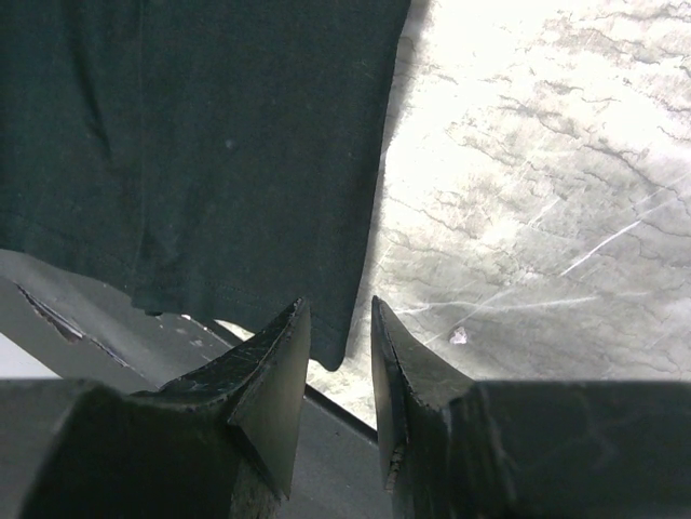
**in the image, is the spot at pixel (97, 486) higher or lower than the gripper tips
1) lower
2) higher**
1)

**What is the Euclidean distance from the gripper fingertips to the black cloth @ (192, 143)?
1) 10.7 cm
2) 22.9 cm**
1)

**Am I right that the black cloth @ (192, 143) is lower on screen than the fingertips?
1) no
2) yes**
1)

